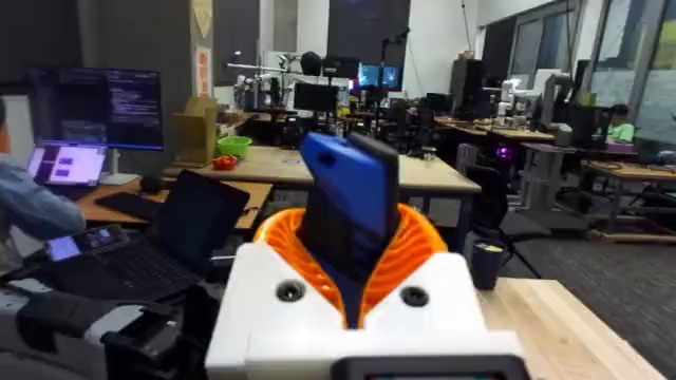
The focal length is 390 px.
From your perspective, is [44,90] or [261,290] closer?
[261,290]

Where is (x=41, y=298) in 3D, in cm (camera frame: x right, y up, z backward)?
(-31.1, -11.8, -39.9)

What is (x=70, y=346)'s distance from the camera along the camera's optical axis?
0.370m

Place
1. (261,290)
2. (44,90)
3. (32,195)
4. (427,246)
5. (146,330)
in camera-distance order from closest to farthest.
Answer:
(261,290) → (427,246) → (146,330) → (32,195) → (44,90)

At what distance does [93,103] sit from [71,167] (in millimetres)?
286

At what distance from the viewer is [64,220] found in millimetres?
1178

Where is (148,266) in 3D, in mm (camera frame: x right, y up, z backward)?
(-440, -186, -875)

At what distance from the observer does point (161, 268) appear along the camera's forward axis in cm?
87.4

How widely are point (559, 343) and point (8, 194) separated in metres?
1.436

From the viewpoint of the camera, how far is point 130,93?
5.418ft

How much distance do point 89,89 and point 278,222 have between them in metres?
1.848

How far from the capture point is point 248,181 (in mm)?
2025

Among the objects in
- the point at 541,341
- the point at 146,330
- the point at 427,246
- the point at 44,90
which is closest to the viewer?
the point at 427,246

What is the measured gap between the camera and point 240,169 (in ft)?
7.011

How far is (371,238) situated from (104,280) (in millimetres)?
835

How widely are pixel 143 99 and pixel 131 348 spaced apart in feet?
5.147

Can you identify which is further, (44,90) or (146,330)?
(44,90)

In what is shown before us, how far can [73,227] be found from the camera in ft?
3.909

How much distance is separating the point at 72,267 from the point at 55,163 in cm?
105.2

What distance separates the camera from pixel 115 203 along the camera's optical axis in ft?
4.877

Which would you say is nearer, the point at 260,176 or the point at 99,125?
the point at 99,125

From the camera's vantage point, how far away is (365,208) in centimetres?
16.6

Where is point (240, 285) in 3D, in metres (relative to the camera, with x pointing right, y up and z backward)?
(-0.038, -0.037, -0.142)
